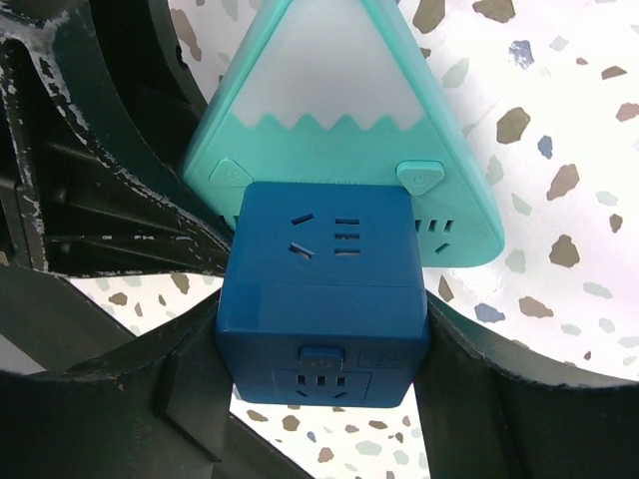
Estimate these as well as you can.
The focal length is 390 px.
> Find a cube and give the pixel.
<324, 289>
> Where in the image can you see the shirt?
no shirt visible
